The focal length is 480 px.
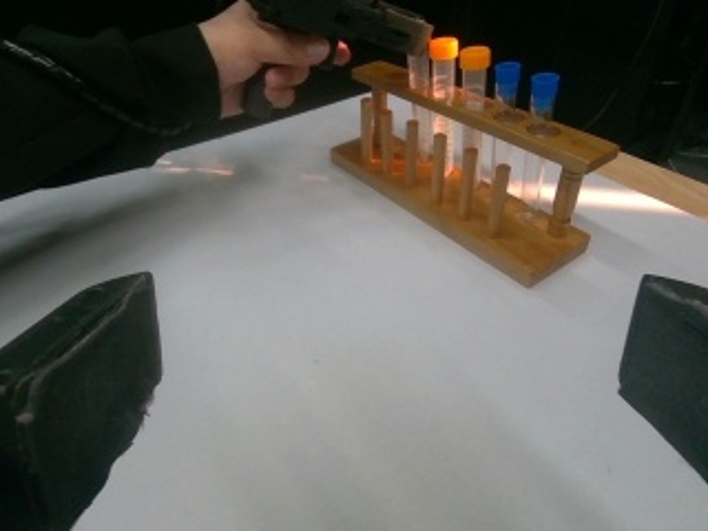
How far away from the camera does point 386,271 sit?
1.154ft

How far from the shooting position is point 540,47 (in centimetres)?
143.7

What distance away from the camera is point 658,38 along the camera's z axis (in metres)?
1.305

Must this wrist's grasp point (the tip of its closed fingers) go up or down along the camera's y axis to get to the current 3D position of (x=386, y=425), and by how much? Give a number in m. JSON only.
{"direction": "down", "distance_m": 0.079}

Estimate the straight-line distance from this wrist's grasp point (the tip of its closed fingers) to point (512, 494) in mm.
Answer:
166

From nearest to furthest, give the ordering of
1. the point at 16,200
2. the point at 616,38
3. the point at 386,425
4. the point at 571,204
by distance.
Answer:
the point at 386,425 → the point at 571,204 → the point at 16,200 → the point at 616,38

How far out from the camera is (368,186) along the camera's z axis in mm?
442

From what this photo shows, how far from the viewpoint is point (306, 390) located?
274 millimetres

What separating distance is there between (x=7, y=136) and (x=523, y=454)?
35.3 cm

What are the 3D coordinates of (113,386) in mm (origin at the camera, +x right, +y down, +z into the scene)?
(-36, 18, 71)

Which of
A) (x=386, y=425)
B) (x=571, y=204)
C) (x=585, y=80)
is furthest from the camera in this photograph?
(x=585, y=80)

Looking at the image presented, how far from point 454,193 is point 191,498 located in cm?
29.4

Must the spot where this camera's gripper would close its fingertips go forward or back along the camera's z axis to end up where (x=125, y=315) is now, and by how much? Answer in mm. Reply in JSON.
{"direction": "back", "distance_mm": 38}

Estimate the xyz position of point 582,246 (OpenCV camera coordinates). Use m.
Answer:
(0.166, -0.014, 0.353)

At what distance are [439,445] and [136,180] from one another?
0.382 metres

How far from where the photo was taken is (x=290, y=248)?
375mm

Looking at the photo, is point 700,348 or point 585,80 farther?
point 585,80

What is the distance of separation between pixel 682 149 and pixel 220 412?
1903 mm

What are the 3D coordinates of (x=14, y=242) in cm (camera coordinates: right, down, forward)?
(-28.6, -2.0, 39.4)

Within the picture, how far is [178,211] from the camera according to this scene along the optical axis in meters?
0.420

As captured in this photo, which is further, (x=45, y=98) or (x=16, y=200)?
(x=16, y=200)

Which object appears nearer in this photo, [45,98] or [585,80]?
[45,98]

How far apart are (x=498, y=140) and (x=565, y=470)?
0.772ft

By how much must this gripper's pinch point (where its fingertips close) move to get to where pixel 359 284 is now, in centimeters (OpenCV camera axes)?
(-0.2, 0.7, 22.9)

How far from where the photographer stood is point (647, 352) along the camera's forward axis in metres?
0.083

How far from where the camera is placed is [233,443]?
0.817 ft
